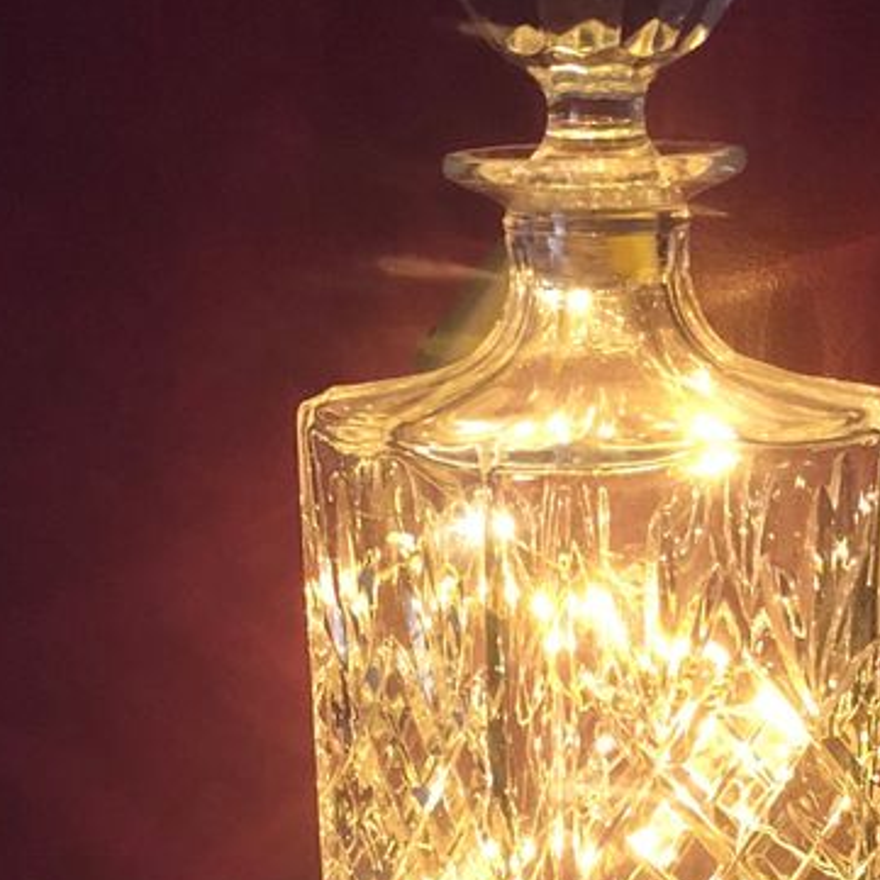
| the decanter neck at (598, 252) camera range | 68.7 cm |
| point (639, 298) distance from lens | 69.2 cm |
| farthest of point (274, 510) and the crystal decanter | point (274, 510) |
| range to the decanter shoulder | 67.7 cm |
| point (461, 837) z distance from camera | 68.8 cm |
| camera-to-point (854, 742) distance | 70.6 cm |
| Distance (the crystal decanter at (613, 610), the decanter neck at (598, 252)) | 6.5 cm |
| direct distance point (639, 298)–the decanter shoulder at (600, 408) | 2.6 cm |
